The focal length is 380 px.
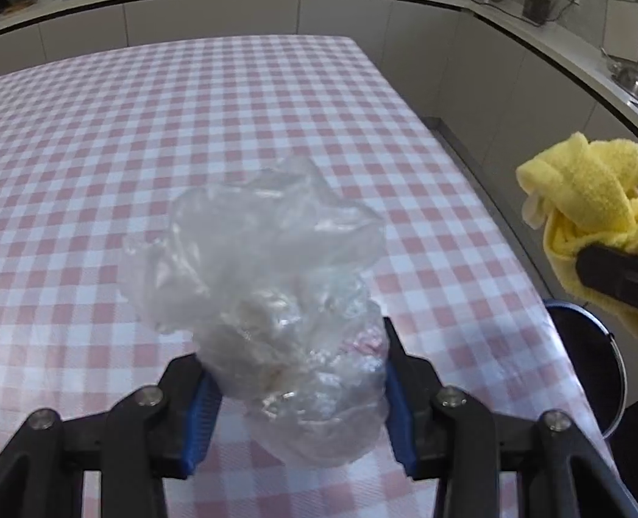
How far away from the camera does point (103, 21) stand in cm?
118.2

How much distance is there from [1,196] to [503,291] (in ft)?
1.394

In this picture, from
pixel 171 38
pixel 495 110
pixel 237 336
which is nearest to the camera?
pixel 237 336

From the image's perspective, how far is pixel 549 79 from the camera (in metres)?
1.138

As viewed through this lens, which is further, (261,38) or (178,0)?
(178,0)

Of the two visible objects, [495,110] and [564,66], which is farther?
[495,110]

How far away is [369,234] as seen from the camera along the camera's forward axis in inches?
3.98

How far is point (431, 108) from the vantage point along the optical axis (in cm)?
196.4

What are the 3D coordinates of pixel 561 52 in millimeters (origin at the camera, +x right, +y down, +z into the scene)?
(995, -800, 1083)

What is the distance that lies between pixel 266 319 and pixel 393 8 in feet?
6.074

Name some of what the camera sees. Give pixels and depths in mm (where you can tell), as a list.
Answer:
- checkered table (34, 182): 259 mm
- crumpled clear plastic bag (276, 303)

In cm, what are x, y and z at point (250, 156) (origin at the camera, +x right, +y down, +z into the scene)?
(-5.8, -8.7, 30.4)

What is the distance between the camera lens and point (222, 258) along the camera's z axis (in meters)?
0.081

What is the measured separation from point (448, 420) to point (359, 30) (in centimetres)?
183.3

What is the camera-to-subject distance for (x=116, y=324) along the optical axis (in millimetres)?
193

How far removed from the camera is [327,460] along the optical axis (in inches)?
3.95

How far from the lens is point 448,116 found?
75.01 inches

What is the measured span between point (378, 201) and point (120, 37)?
1.652m
